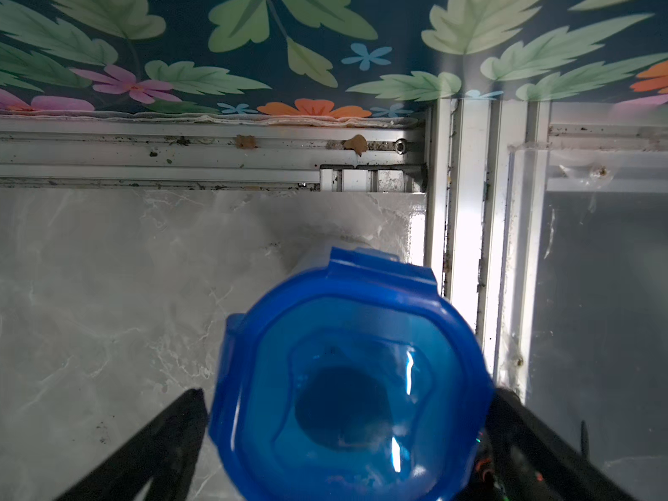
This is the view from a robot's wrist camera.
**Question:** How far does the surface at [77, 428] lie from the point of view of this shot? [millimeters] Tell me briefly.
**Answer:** From the viewpoint of this photo, the surface at [77, 428] is 247 mm away.

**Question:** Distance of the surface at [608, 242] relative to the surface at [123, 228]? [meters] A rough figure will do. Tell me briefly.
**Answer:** The straight-line distance between the surface at [123, 228] and the surface at [608, 242] is 0.39 m.

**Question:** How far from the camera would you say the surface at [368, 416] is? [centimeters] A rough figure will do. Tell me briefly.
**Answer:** Seen from the camera, the surface at [368, 416] lies at a depth of 9 cm.

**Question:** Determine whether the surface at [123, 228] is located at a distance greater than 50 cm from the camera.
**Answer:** no

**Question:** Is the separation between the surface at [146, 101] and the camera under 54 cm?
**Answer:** yes

